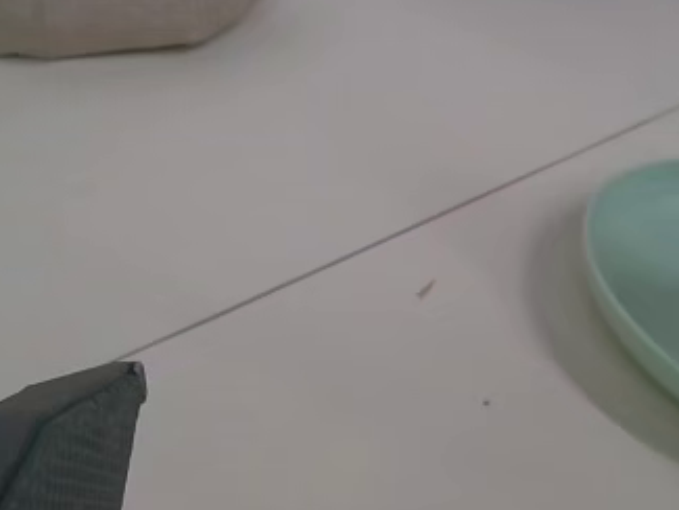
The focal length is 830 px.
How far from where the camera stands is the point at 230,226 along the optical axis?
0.341 meters

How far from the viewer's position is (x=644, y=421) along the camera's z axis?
0.932 feet

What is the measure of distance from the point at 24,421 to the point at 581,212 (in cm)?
34.7

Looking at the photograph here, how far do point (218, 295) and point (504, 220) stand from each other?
0.141 m

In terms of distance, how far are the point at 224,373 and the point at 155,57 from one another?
0.238 metres

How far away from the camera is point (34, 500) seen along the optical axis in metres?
0.069

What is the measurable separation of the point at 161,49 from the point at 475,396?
11.01 inches

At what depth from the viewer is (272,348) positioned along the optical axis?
0.287 metres

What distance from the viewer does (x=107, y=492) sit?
0.088m

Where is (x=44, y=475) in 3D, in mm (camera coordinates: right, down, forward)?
(-26, 20, 71)

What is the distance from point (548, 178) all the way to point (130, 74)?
0.715ft

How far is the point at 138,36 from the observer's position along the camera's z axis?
17.70 inches

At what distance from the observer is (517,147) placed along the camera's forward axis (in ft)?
1.414

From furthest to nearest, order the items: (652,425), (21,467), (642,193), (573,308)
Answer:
(642,193) → (573,308) → (652,425) → (21,467)

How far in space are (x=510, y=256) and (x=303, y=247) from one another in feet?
0.292

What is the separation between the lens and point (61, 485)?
75mm

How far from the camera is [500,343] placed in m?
0.307

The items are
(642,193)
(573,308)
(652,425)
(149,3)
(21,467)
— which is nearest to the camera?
(21,467)

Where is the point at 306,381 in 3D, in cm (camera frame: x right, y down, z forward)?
(-1.1, 4.3, 27.6)

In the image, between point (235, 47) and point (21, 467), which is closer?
point (21, 467)

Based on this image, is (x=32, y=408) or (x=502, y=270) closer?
(x=32, y=408)

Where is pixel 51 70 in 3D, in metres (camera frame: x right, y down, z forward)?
(-0.145, -0.092, 0.424)

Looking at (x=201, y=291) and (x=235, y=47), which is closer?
(x=201, y=291)
